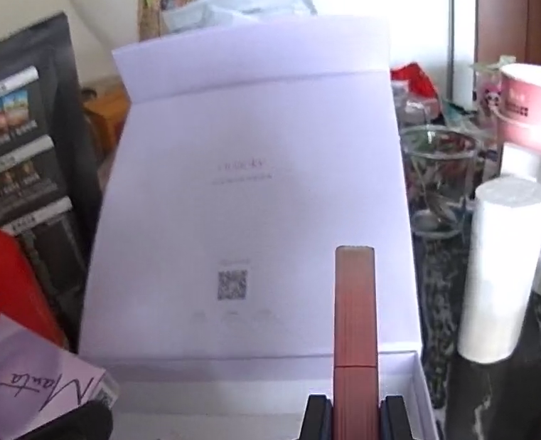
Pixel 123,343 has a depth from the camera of 266 millimeters.
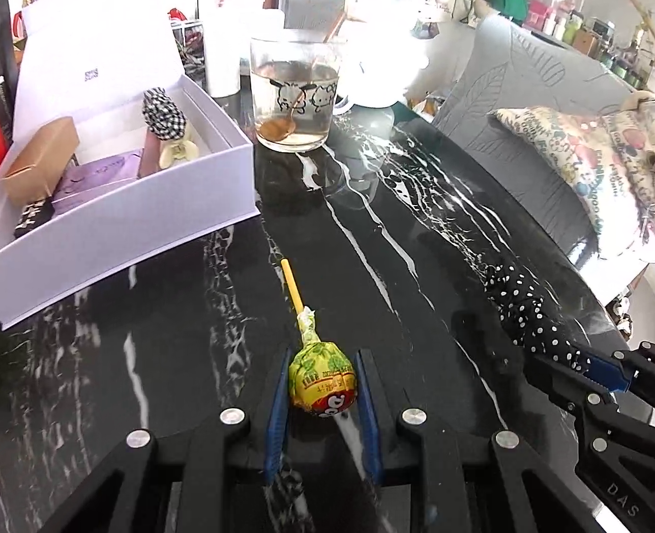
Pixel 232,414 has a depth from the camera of 76 millimeters.
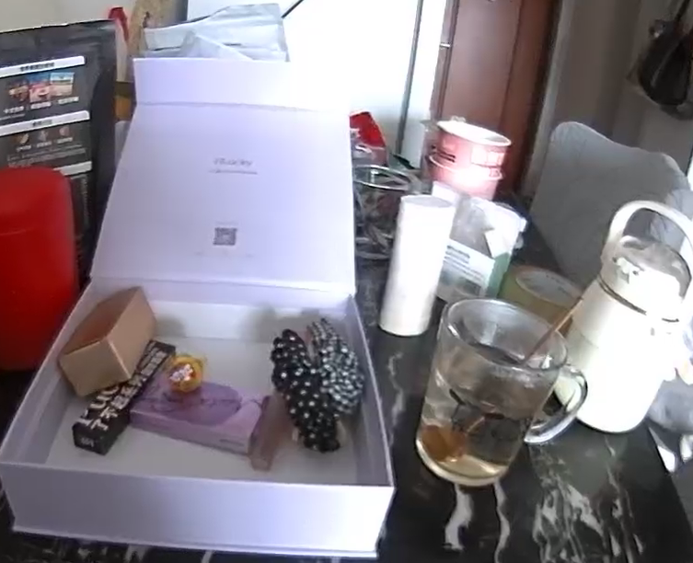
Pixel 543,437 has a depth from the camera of 389 millimeters.
